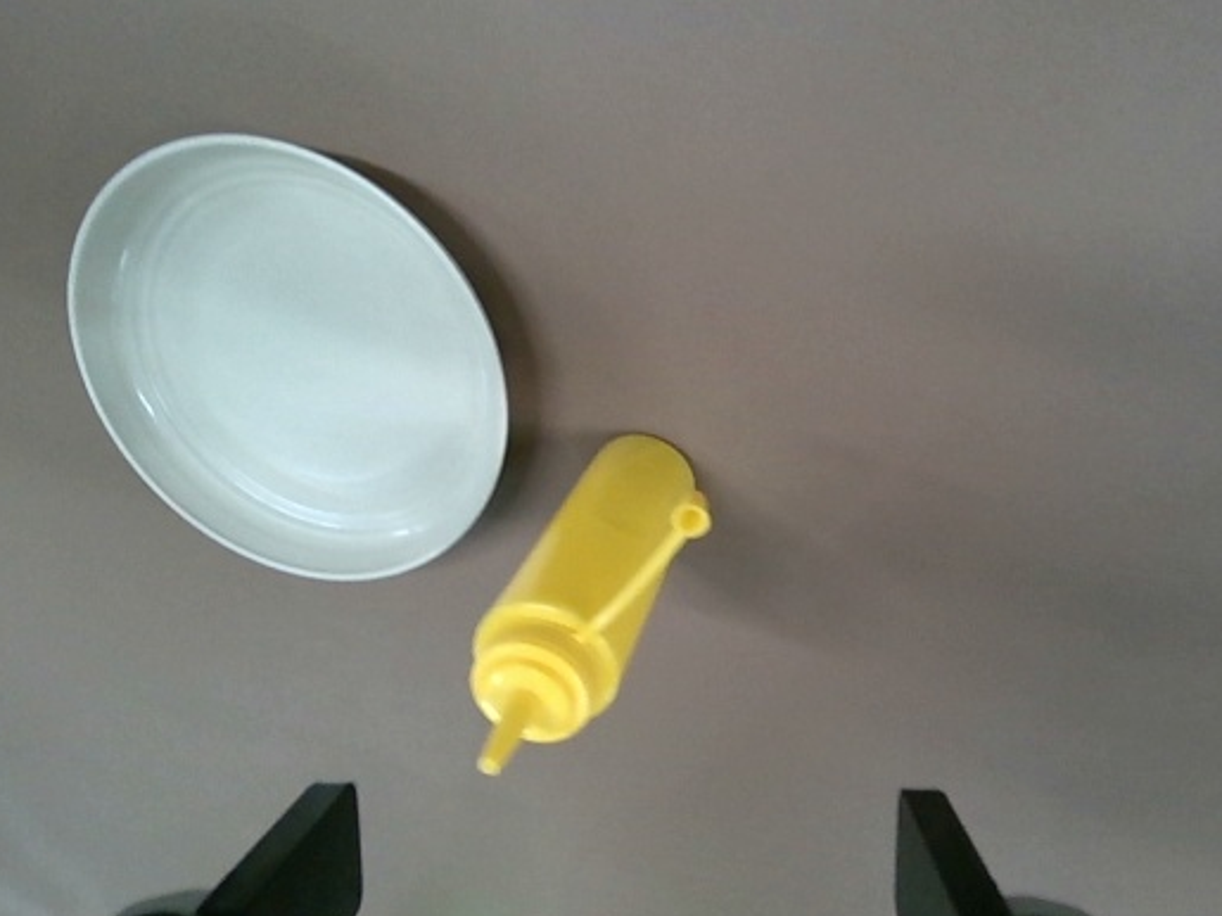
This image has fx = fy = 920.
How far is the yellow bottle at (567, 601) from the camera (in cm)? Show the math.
Physical size: about 4.6 cm
Opposite edges: (519, 568), (634, 648)
Apparent size = sqrt((634 - 519)^2 + (648 - 568)^2) = 140 px
Distance = focal length * physical size / apparent size = 920 * 4.6 / 140 = 30.2 cm
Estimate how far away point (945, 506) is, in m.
0.389
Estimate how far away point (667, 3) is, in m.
0.323
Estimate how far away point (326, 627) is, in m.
0.482
